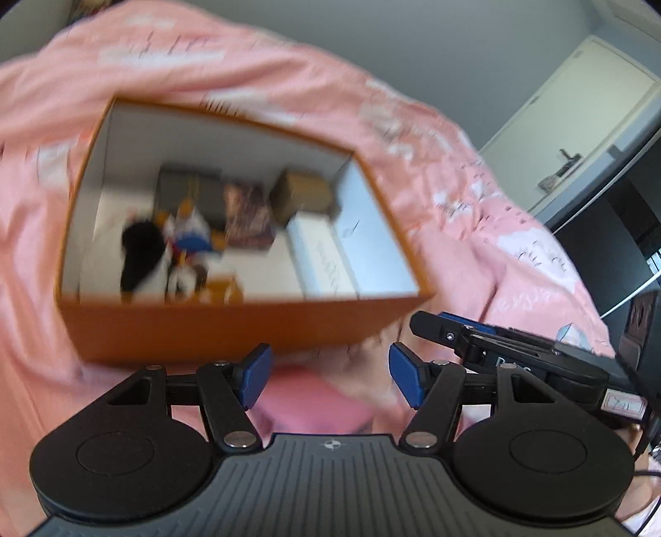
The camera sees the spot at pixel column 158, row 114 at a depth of 22.4 cm.
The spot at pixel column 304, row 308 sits 19.8 cm from the camera.
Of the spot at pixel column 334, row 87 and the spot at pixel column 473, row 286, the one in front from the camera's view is the spot at pixel column 473, row 286.
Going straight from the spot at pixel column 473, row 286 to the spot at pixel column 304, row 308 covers 26.7 cm.
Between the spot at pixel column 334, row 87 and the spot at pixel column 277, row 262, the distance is 38.9 cm.
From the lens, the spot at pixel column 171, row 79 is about 32.2 cm away.
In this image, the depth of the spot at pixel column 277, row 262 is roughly 34.1 cm.
